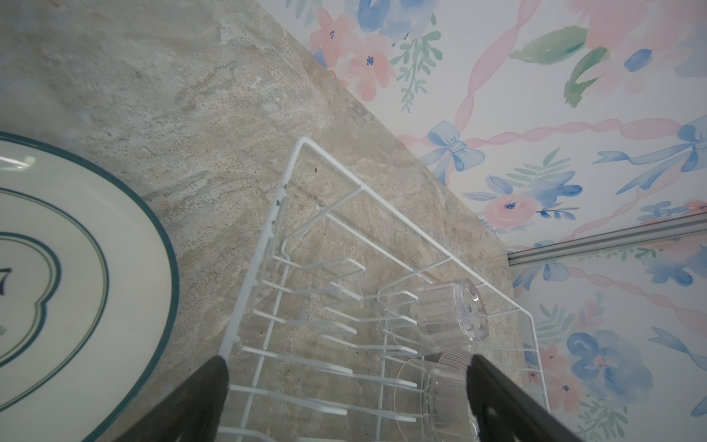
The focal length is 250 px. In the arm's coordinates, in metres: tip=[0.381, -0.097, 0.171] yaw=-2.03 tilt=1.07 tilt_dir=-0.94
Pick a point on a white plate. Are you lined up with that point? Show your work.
White plate: pixel (89, 278)
Going straight down, the gripper lands at: (220, 358)
Gap right in the image ≈ -0.091 m
Gap up in the image ≈ 0.047 m
Image right, in the arm's axes = (cos(yaw), sin(yaw)) = (cos(-2.03), sin(-2.03)) = (-0.443, -0.896)
Image up, in the arm's axes = (-sin(yaw), cos(yaw)) = (0.896, -0.443)
Move = gap right × image right + gap up × image up = -0.091 × (-0.443, -0.896) + 0.047 × (0.896, -0.443) = (0.082, 0.061) m
Target = tip + move = (0.381, -0.097) + (0.082, 0.061) = (0.463, -0.036) m
Distance to move = √(0.082² + 0.061²) = 0.102 m
Lined up (within 0.02 m)? 0.102 ≥ 0.02, so no
